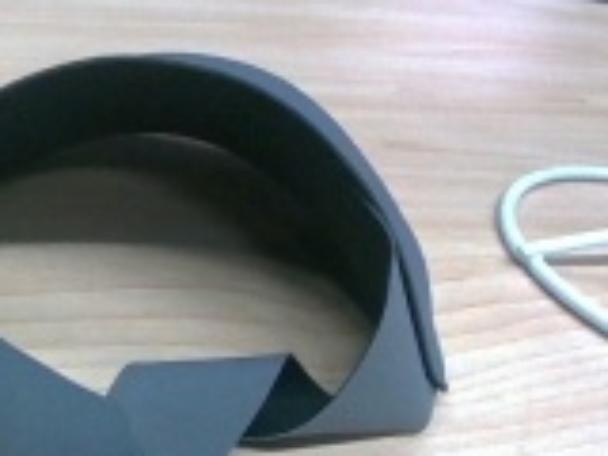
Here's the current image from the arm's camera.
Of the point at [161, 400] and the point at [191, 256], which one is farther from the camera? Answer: The point at [191, 256] is more distant.
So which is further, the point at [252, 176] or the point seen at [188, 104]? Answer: The point at [252, 176] is the farther one.
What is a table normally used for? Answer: putting things on
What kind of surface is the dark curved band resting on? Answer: a light wood-grain surface
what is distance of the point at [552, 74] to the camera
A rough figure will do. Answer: That's 19 inches.
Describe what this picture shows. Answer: A curved, dark grey band-like object lies on a light wood-grain surface, with part of a pale, rounded, cord-like or wire-like object to its right.
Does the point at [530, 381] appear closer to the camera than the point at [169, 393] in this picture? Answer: Nope
